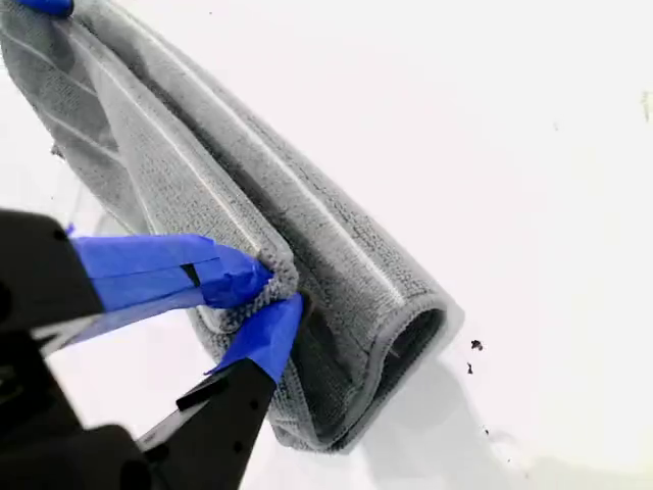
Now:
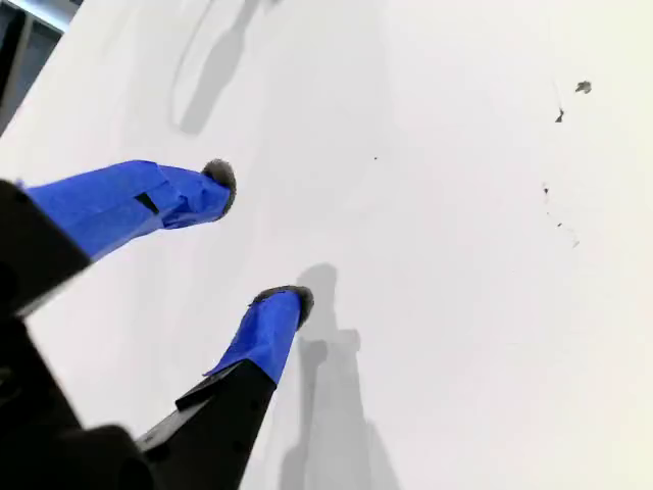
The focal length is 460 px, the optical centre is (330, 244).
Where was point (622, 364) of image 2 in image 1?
out of view
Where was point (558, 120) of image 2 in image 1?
[469, 370]
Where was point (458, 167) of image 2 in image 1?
[410, 409]
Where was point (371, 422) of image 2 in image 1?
out of view
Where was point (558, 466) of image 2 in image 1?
out of view
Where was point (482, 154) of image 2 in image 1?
[424, 397]
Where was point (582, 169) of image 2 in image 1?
[501, 409]
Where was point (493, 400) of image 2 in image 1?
out of view
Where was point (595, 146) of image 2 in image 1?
[503, 390]
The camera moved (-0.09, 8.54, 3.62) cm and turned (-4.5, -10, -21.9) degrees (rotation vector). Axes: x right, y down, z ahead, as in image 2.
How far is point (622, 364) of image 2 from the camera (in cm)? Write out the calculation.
In image 1: out of view, so can't triangulate
Depth ≈ 9.9 cm
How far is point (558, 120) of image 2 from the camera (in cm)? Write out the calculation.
In image 1: (469, 370)
Lens distortion: small
Corrected for the turn = (469, 370) rotated by (4.5, 10, 21.9) degrees = (502, 398)
Shift in y = 398 − 120 = 278 px
Pixels from centre = 398 − 244 = 154 px
Depth = (focal length × move down − pixels from centre × move ahead) ÷ shift = (460 × 8.54 − 154 × 3.62) ÷ 278 = (3928.4 − 557.48) ÷ 278 = 3370.92 ÷ 278 = 12.1 cm
